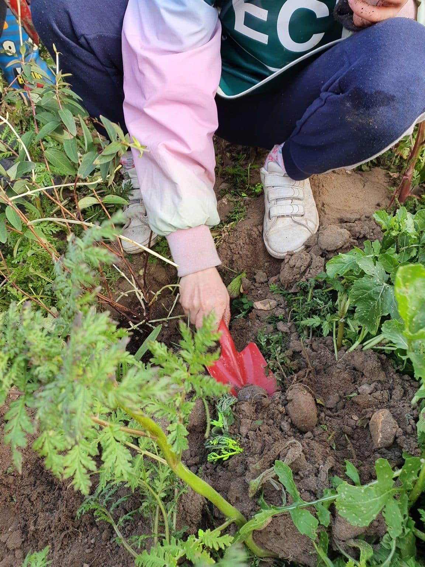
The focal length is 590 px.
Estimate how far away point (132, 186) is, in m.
1.006
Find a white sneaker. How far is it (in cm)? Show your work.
Pixel: (287, 211)
Edges: (276, 162), (292, 250)
Apparent size = sqrt((292 - 276)**2 + (250 - 162)**2) = 89 px
True size ~ 14.2 cm
Depth = focal length * true size / apparent size = 590 * 14.2 / 89 = 94.1 cm
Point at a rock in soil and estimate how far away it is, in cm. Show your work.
Pixel: (301, 408)
Edges: (295, 384), (308, 430)
Apparent size = sqrt((308 - 295)**2 + (430 - 384)**2) = 48 px
True size ~ 5.7 cm
Depth = focal length * true size / apparent size = 590 * 5.7 / 48 = 70.1 cm
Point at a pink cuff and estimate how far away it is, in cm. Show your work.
Pixel: (193, 249)
Edges: (170, 232), (218, 265)
Apparent size = sqrt((218 - 170)**2 + (265 - 232)**2) = 58 px
True size ~ 8.2 cm
Depth = focal length * true size / apparent size = 590 * 8.2 / 58 = 83.4 cm
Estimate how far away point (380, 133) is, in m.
0.818
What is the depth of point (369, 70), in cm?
78.5
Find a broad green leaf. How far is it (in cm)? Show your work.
Pixel: (372, 501)
Edges: (337, 501), (397, 501)
Apparent size = 397 - 337 = 60 px
True size ~ 6.0 cm
Depth = focal length * true size / apparent size = 590 * 6.0 / 60 = 59.0 cm
